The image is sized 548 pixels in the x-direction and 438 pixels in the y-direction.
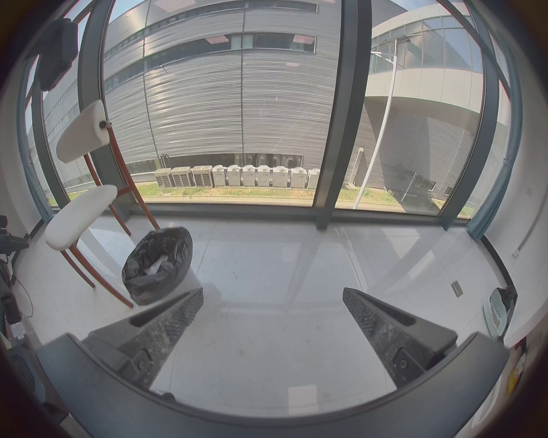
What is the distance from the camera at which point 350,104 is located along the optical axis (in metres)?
0.47

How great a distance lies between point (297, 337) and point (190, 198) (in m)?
1.05

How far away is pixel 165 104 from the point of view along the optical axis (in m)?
0.57

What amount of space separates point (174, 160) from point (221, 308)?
89.6 cm

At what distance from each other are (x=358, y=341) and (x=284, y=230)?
68.3 cm

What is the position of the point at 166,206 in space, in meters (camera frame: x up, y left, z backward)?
(0.100, 0.789, -0.944)

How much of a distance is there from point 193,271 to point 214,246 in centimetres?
18.1

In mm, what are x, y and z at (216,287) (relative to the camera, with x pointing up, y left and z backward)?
(-300, 252, -597)

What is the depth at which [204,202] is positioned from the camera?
989 millimetres

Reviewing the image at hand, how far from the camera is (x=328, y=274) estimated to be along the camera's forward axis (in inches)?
26.48

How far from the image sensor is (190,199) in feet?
3.23

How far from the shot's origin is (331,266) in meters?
0.71

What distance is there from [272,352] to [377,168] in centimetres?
112.9

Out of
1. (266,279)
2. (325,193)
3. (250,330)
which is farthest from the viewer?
(325,193)

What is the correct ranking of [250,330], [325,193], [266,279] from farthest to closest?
[325,193] → [266,279] → [250,330]

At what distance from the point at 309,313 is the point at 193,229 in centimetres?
78.8

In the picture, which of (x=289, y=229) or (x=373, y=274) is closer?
(x=373, y=274)

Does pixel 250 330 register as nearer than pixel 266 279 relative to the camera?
Yes

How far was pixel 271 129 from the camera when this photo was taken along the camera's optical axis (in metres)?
0.71

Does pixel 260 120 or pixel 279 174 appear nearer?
pixel 260 120

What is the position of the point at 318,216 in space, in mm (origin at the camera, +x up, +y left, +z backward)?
(22, -282, -905)

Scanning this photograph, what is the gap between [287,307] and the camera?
55.2cm

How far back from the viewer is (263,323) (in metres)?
0.50
